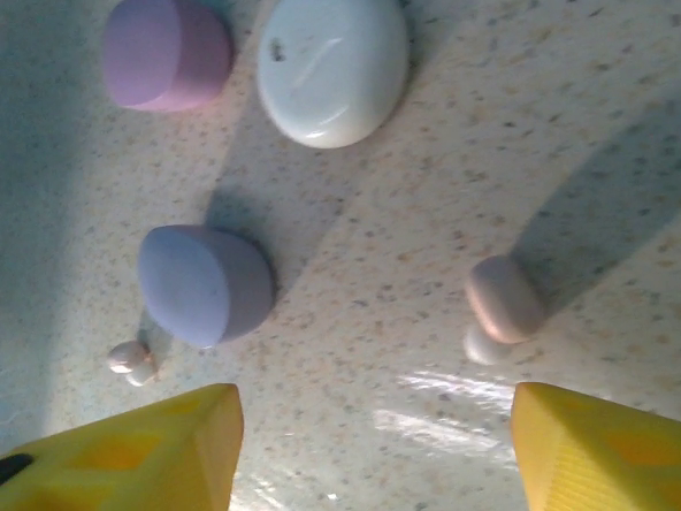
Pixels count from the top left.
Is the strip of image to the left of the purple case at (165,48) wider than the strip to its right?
No
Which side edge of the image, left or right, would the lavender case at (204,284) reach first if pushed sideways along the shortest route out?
Left
